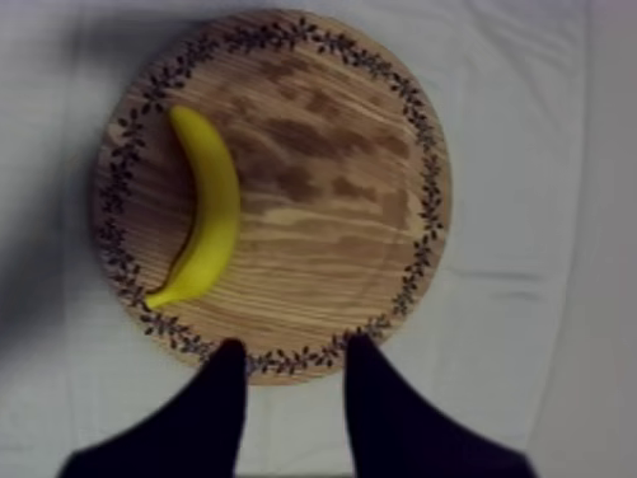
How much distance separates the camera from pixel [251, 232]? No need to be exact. 0.38 meters
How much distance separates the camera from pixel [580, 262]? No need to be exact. 0.53 meters
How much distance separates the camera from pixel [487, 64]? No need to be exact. 0.45 meters
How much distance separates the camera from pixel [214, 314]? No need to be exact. 0.38 meters
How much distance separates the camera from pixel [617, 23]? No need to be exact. 0.47 meters
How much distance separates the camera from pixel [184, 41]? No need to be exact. 0.33 meters
